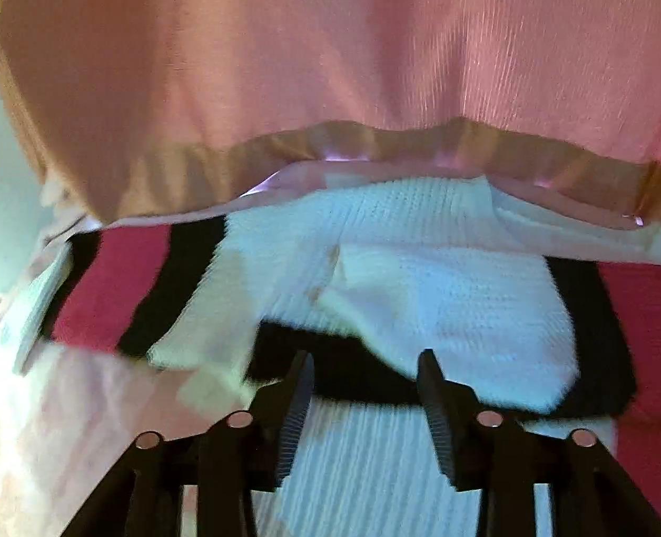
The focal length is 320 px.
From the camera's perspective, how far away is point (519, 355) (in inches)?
6.92

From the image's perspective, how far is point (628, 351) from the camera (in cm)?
15.3

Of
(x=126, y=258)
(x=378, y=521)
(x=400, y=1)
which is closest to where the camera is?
(x=378, y=521)

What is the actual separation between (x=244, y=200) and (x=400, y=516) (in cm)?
29.0

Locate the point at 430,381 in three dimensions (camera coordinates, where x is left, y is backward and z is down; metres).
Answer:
(-0.033, -0.100, 0.038)

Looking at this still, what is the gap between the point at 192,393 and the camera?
0.646 feet

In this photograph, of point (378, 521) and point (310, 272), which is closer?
point (378, 521)

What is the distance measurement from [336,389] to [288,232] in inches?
5.53

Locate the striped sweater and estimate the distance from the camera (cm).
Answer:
(450,300), 21.1 cm

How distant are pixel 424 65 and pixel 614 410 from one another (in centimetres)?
28.4

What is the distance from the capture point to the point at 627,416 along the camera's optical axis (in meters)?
0.13

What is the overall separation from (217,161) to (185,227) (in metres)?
0.07

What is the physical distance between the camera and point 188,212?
1.005 feet

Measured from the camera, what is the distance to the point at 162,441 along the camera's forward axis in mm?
71

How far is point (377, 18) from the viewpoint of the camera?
177 millimetres

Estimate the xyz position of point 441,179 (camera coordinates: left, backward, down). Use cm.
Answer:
(-10.0, -27.5, -8.1)

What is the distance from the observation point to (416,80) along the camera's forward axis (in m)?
0.22

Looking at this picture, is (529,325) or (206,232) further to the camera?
(206,232)
